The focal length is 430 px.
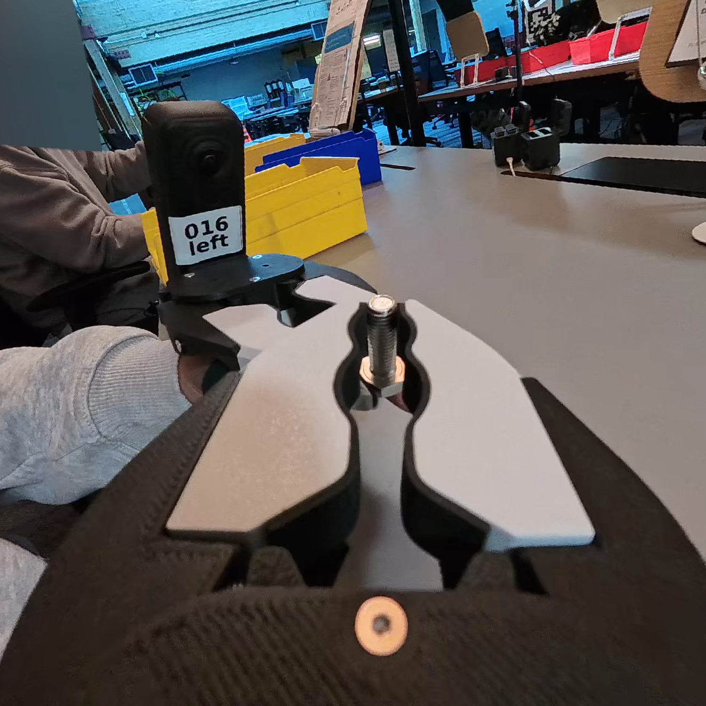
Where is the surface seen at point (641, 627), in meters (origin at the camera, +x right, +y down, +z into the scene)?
(0.037, 0.034, 0.054)

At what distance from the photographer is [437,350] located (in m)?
0.104

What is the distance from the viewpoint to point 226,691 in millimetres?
48

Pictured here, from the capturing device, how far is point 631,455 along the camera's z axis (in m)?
0.213

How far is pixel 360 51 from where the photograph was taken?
110.3 cm

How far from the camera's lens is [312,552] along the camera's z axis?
2.97 inches

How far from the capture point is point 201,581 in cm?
6.2

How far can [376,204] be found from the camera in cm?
76.1

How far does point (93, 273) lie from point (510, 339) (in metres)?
0.937

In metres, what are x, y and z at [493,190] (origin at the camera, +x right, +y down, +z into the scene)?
(0.223, -0.257, 0.645)

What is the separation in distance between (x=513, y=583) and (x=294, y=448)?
4.1 cm

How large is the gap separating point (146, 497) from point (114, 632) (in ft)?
0.064

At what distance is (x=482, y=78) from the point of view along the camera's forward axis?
2513 mm

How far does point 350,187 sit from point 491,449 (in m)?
0.559

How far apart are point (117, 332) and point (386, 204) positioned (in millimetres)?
543

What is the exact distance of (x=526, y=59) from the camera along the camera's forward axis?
2.195m

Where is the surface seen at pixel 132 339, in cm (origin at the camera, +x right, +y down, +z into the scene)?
(-15.2, -1.1, 31.4)
